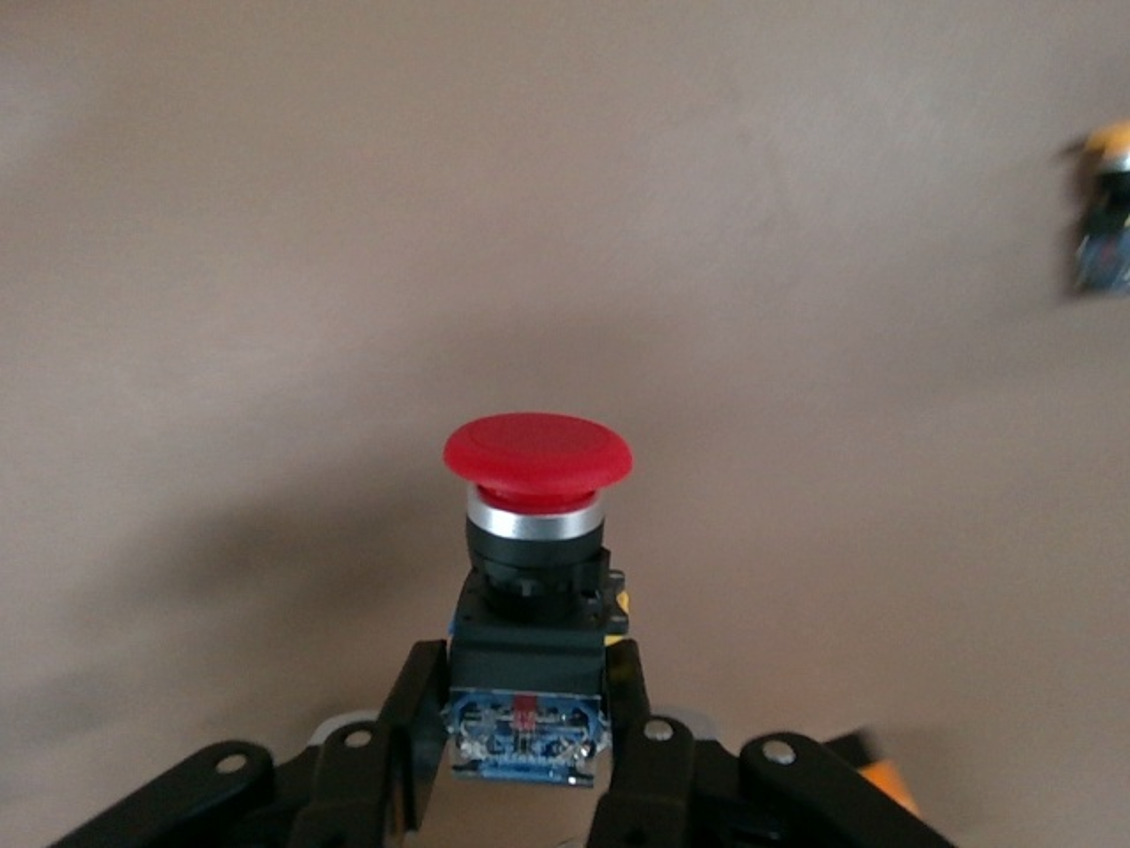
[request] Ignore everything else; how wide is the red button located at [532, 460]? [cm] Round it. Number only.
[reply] 4
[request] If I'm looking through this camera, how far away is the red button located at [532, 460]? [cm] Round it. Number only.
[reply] 13
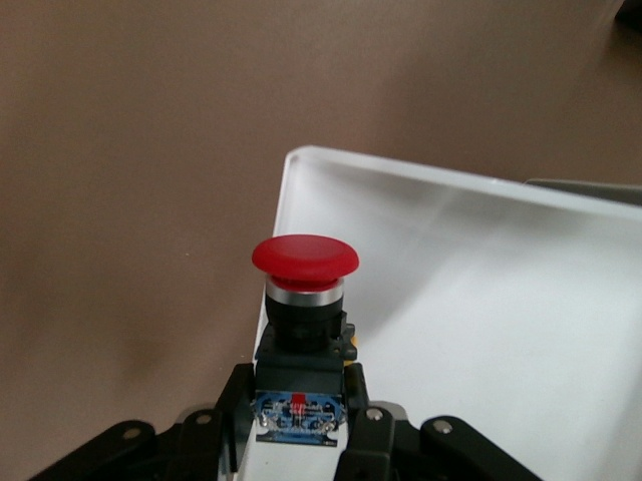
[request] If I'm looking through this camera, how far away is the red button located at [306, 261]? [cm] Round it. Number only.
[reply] 13
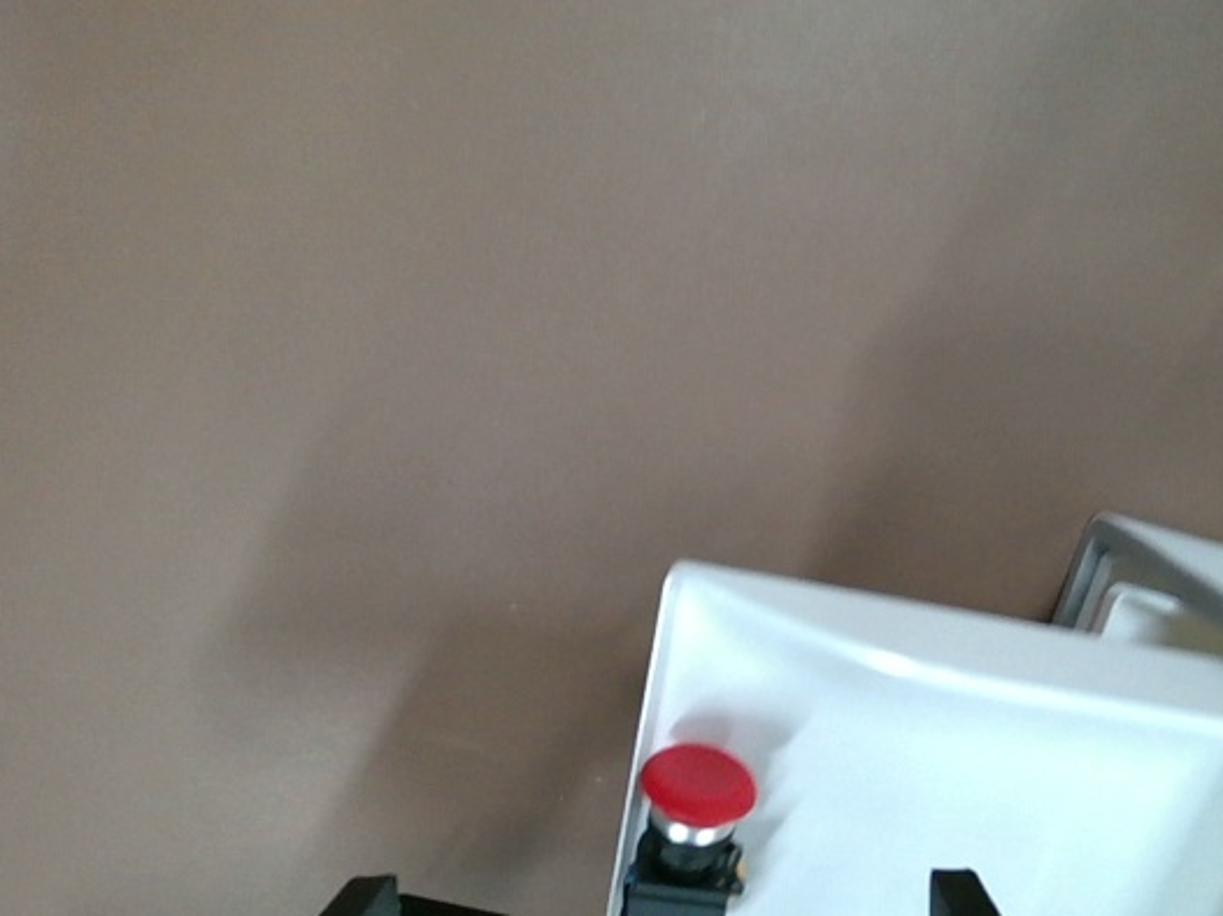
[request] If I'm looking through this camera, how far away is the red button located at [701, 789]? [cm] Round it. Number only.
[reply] 28
